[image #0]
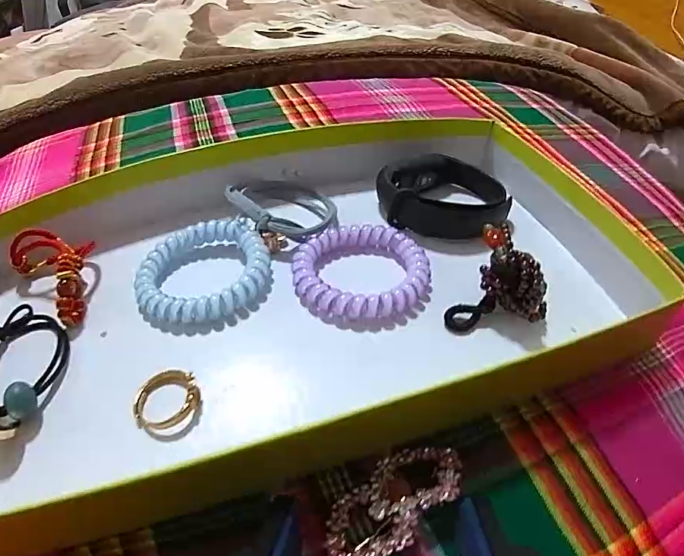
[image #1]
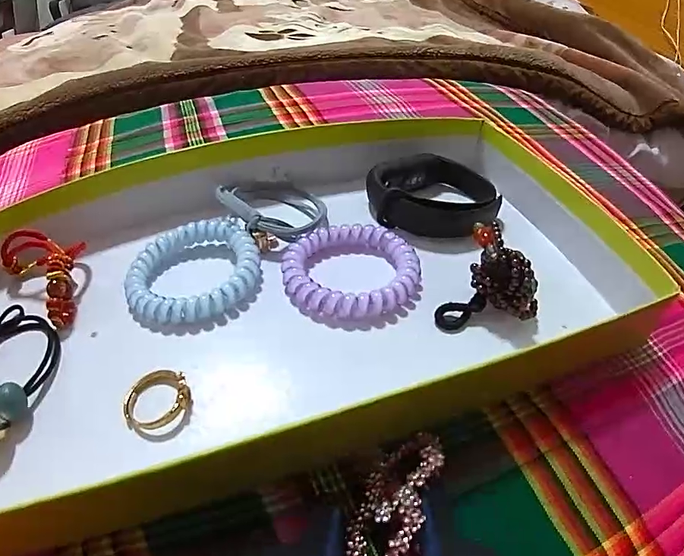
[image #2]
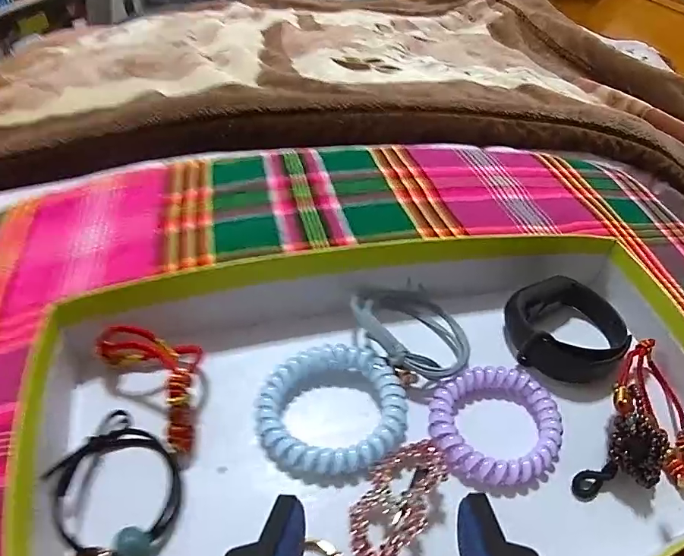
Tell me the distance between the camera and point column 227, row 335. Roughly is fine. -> 19 cm
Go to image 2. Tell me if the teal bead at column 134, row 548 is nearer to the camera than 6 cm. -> no
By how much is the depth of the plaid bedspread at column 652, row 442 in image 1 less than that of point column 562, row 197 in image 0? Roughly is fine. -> 8 cm
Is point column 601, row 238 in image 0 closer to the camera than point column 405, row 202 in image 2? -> yes
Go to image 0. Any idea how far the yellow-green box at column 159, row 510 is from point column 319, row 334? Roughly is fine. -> 8 cm
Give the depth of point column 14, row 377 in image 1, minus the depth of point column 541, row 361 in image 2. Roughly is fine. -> -4 cm
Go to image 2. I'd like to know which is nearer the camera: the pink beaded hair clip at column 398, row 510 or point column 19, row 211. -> the pink beaded hair clip at column 398, row 510
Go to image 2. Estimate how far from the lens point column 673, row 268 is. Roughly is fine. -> 27 cm
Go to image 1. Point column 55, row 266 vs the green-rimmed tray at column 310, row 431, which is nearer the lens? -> the green-rimmed tray at column 310, row 431
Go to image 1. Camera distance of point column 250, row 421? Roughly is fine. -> 13 cm
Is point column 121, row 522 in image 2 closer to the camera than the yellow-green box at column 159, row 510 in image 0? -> no
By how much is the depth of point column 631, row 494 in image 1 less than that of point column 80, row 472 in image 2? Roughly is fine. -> 2 cm
